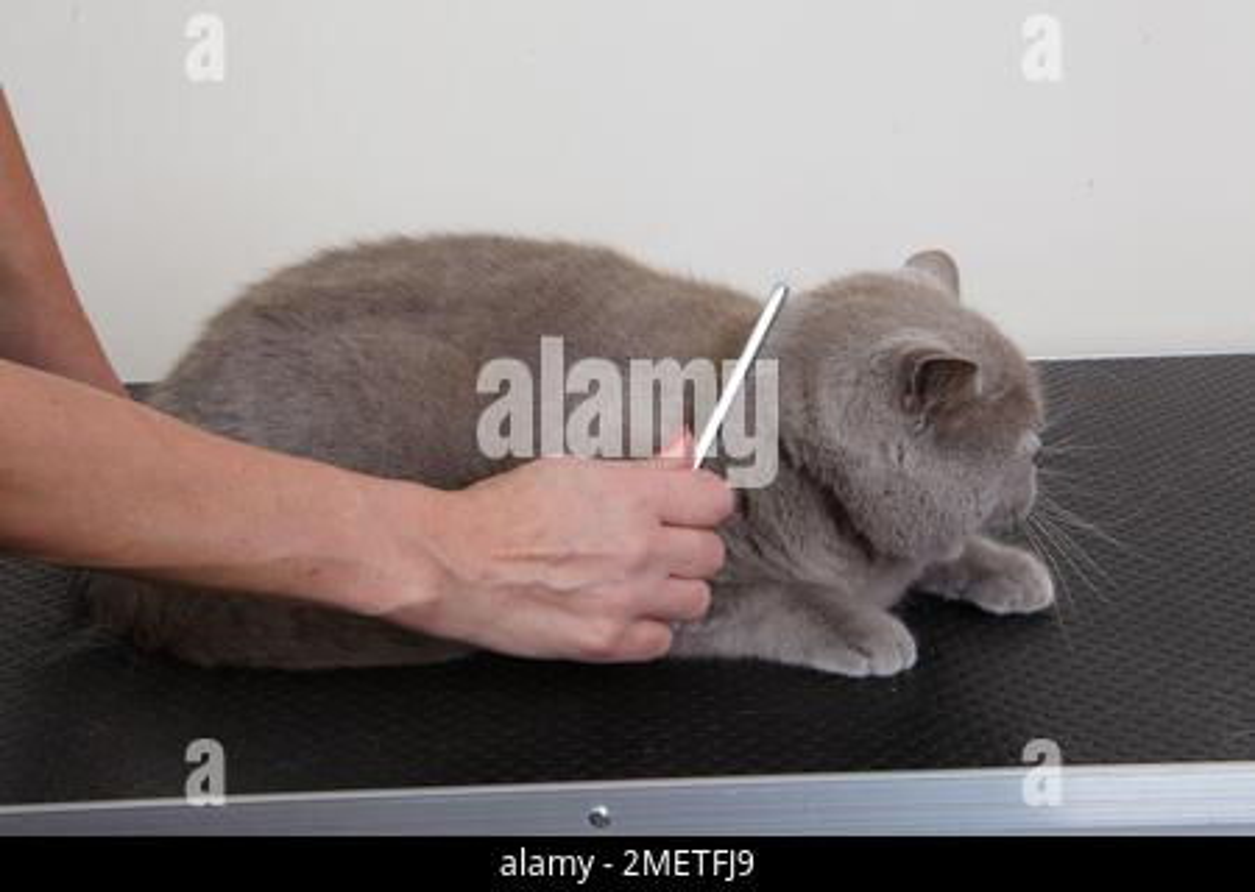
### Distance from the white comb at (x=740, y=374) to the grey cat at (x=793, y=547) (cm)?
11.3

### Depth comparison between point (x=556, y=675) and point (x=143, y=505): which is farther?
point (x=556, y=675)

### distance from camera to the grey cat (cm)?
119.9

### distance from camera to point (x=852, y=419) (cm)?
117.2

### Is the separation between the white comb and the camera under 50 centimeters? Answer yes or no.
no

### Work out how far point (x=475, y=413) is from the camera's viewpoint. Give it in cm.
120.6

